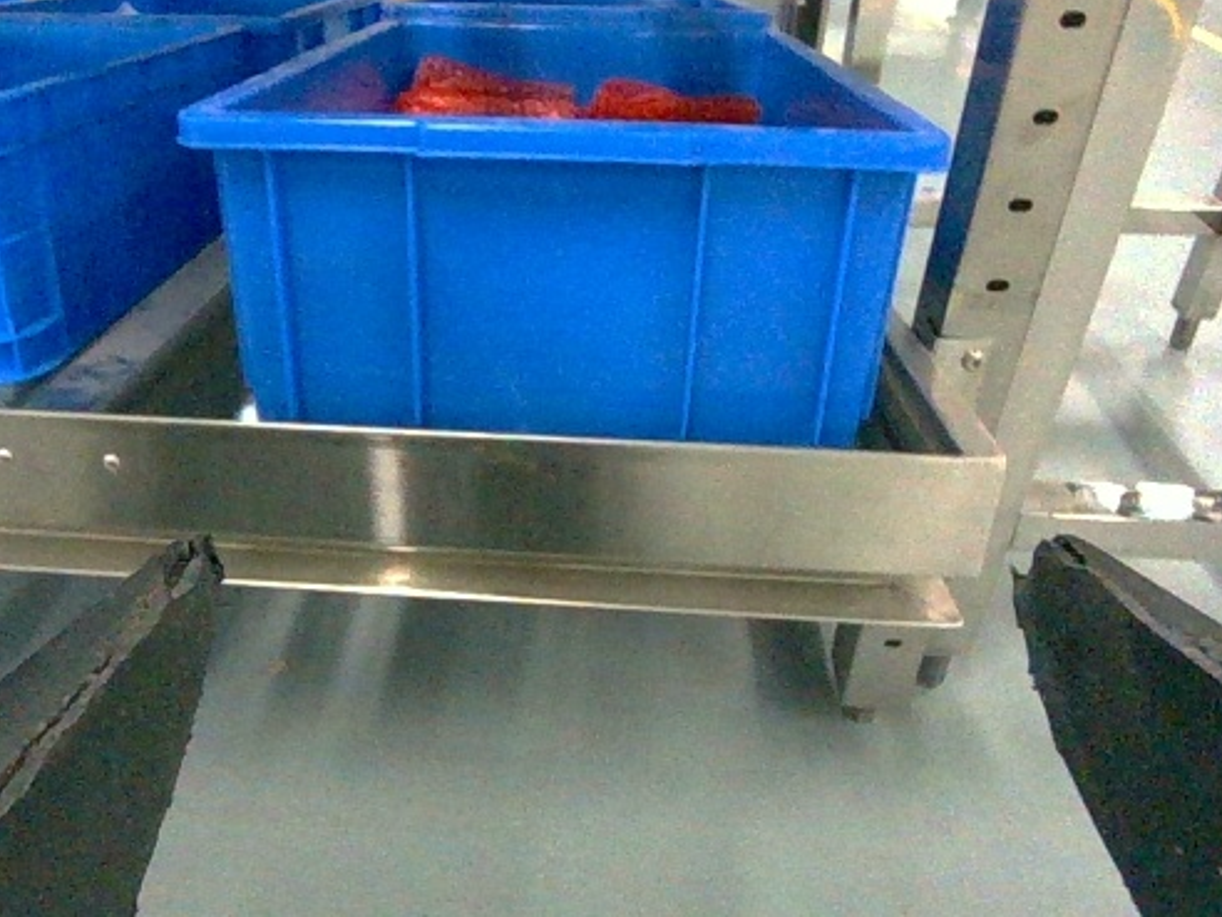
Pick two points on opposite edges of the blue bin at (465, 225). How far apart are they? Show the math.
True size ≈ 32.0 cm
Edges: (228, 216), (900, 243)
Size in the image = √((900 - 228)² + (243 - 216)²) = 673 px
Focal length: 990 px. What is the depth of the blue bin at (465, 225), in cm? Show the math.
Depth = focal length × true size / size in the image = 990 × 32.0 / 673 = 47.1 cm
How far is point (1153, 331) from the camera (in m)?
1.309
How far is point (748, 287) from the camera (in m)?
0.470
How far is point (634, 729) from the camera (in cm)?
77.1
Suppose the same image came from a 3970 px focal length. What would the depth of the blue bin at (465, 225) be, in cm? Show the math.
Depth = focal length × true size / size in the image = 3970 × 32.0 / 673 = 188.8 cm
